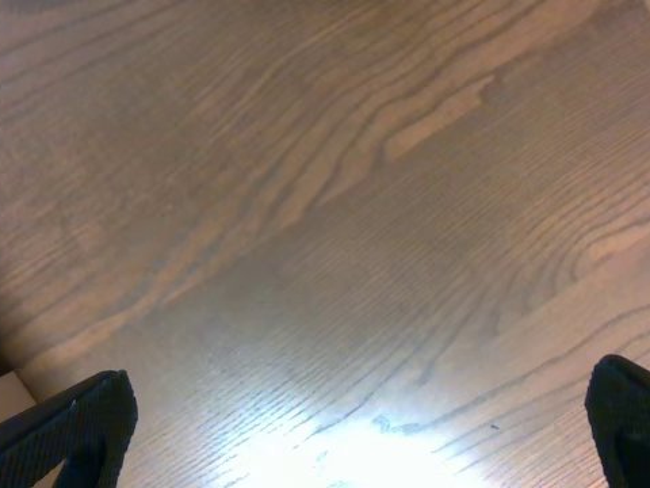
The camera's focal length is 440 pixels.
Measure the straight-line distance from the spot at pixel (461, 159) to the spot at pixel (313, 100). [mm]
Estimated: 137 mm.
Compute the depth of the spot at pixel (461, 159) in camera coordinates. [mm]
Roughly 378 mm from the viewpoint.
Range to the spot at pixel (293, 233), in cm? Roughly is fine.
It's about 38 cm away.
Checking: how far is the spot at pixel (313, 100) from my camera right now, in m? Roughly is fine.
Maybe 0.37 m.
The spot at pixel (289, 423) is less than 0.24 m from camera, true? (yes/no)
No
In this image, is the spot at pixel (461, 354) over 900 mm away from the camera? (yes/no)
No
